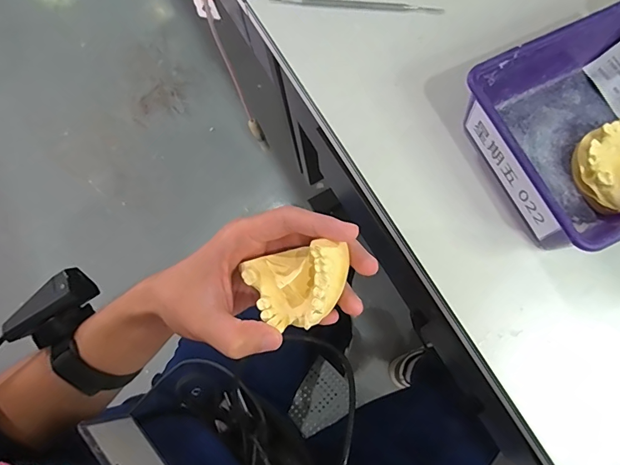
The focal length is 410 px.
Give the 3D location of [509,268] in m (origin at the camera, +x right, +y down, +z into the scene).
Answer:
(0.163, 0.029, 0.322)

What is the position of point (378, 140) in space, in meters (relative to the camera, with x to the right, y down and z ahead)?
(0.062, -0.082, 0.358)

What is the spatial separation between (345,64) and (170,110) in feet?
3.666

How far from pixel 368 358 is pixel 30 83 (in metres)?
1.414

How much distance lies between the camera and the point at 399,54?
37.8cm

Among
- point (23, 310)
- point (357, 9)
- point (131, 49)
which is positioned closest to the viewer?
point (23, 310)

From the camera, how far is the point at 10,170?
4.325 feet

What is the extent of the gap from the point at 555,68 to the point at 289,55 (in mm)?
237

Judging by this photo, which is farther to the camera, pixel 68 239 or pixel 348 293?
pixel 68 239

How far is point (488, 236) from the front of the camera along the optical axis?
319mm

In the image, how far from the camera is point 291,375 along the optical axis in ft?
2.130

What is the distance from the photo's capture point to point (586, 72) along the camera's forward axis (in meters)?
0.355

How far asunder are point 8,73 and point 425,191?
1.616 m

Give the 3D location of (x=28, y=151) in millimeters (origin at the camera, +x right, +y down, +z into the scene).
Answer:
(-900, -261, 1344)

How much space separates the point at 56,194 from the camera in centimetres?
130.1

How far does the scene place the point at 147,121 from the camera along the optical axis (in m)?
1.359

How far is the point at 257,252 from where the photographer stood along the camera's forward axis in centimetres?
27.6

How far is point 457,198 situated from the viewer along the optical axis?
0.332 m

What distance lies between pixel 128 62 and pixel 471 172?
4.604 feet

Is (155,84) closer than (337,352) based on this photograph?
No

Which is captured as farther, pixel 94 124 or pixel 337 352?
pixel 94 124

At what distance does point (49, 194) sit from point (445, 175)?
4.383 ft

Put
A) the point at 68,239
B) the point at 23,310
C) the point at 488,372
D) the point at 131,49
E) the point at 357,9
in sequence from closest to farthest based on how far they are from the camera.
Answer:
1. the point at 488,372
2. the point at 23,310
3. the point at 357,9
4. the point at 68,239
5. the point at 131,49
